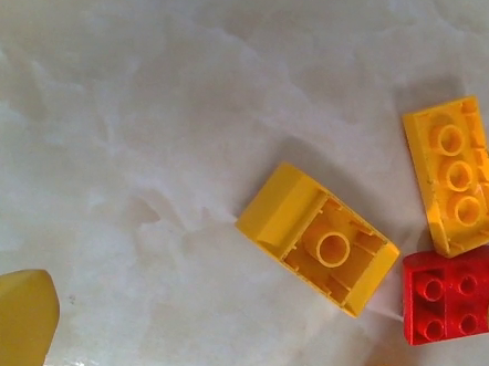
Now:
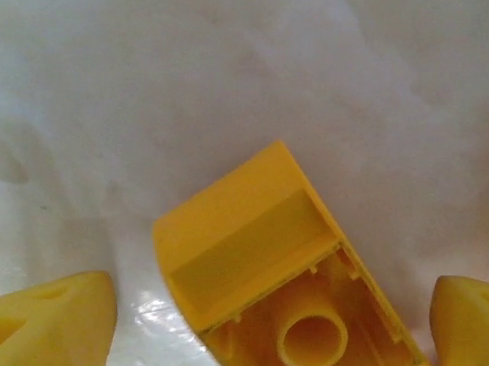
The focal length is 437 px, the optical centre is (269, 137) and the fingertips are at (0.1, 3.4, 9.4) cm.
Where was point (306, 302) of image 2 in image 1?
[323, 230]
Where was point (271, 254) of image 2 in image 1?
[300, 211]
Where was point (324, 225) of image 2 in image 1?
[319, 189]
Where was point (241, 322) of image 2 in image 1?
[297, 249]
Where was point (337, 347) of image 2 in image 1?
[346, 248]
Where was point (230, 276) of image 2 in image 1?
[285, 228]
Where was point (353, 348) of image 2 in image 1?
[353, 249]
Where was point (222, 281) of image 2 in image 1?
[283, 232]
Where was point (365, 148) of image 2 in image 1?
[327, 154]
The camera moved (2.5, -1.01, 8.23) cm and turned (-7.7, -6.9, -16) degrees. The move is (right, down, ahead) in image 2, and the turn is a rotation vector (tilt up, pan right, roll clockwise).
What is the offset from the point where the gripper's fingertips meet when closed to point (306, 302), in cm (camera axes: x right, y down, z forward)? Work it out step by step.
Same point in image 1: (323, 230)
Lens distortion: small
Corrected for the turn = (323, 230) rotated by (7.7, 6.9, 16) degrees = (355, 190)
Shift in y = 190 - 302 = -112 px
Pixels from centre = 190 - 137 = 53 px
Depth = (focal length * move down - pixels from centre * move ahead) / shift = (437 * (-1.01) - 53 * 8.23) / (-112) = (-441.37 - 436.19) / (-112) = -877.56 / (-112) = 7.8 cm
Right of the camera = (x - centre x) * depth / focal length = (306 - 269) * 7.8 / 437 = 0.7 cm
Down from the camera = (y - centre y) * depth / focal length = (302 - 137) * 7.8 / 437 = 2.9 cm
Offset = (right, down, depth) - fingertips = (0.7, 2.9, 7.8) - (0.1, 3.4, 9.4) = (0.6, -0.5, -1.6) cm
If I closed now, would that point be between the fingertips? maybe
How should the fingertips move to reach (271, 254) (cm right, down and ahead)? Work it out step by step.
Same point in image 1: (300, 211)
Lens distortion: small
Corrected for the turn = (300, 211) rotated by (7.7, 6.9, 16) degrees = (339, 166)
Shift in y = 166 - 254 = -88 px
Pixels from centre = 166 - 137 = 29 px
Depth = (focal length * move down - pixels from centre * move ahead) / shift = (437 * (-1.01) - 29 * 8.23) / (-88) = (-441.37 - 238.67) / (-88) = -680.04 / (-88) = 7.7 cm
Right of the camera = (x - centre x) * depth / focal length = (271 - 269) * 7.7 / 437 = 0.0 cm
Down from the camera = (y - centre y) * depth / focal length = (254 - 137) * 7.7 / 437 = 2.1 cm
Offset = (right, down, depth) - fingertips = (0.0, 2.1, 7.7) - (0.1, 3.4, 9.4) = (-0.1, -1.3, -1.7) cm
If I closed now, would that point be between the fingertips? no
